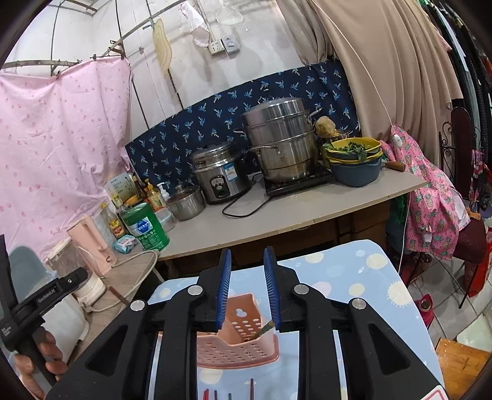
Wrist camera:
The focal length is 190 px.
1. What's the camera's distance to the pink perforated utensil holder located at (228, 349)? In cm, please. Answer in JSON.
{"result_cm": 22.2}
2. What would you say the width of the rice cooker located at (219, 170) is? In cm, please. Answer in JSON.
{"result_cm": 22.7}
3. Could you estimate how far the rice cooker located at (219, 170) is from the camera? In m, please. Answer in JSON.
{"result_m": 0.823}
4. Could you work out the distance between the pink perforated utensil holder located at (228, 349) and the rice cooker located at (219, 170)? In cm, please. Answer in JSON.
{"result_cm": 71.2}
